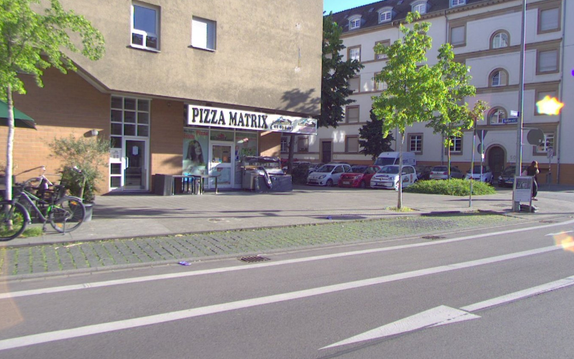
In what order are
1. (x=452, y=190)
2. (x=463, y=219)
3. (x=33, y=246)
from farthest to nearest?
(x=452, y=190)
(x=463, y=219)
(x=33, y=246)

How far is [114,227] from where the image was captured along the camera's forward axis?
9529 mm

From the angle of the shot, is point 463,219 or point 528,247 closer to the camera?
point 528,247

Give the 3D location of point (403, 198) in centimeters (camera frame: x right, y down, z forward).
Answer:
(485, 76, 1767)

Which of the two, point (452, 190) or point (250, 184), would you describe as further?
point (452, 190)

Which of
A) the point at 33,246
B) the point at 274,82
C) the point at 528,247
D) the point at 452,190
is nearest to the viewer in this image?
the point at 33,246

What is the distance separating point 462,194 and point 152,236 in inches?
606

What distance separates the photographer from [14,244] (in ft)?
25.6

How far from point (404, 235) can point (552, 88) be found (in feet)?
100

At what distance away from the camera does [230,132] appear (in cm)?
1987

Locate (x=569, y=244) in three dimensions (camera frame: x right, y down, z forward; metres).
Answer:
(6.00, 1.32, 8.99)

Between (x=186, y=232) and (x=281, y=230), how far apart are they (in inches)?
88.0

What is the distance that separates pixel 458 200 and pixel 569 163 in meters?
21.5

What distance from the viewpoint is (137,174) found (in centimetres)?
1917

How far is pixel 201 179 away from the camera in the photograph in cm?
1751

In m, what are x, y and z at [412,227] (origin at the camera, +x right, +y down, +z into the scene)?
(3.32, 1.20, 11.19)

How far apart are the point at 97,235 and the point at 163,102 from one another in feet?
32.4

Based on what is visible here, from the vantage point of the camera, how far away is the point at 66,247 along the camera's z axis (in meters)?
7.86

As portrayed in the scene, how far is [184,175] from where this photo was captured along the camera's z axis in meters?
17.3

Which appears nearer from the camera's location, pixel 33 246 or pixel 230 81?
pixel 33 246

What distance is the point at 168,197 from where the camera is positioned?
15.5 m

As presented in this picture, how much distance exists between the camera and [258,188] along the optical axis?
19.5 meters

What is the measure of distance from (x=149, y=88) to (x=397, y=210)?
32.6 ft
